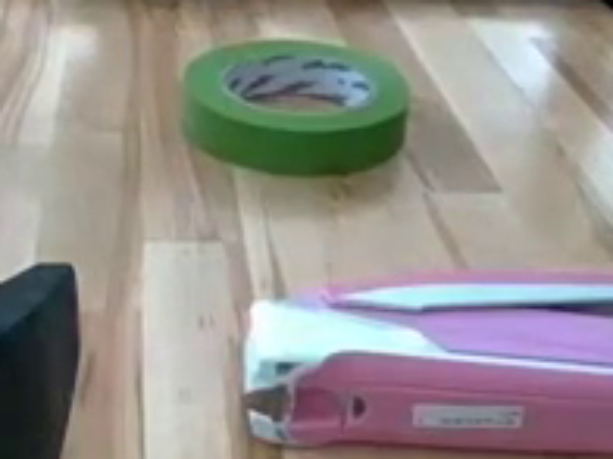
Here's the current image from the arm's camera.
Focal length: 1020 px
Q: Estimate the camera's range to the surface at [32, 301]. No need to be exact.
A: ~9 cm
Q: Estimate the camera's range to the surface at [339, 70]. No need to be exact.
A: ~57 cm
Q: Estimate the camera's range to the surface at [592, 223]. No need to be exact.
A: ~49 cm
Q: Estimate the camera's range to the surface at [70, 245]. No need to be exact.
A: ~44 cm
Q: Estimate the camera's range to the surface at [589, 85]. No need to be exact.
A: ~64 cm
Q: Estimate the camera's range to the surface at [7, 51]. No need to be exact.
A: ~61 cm
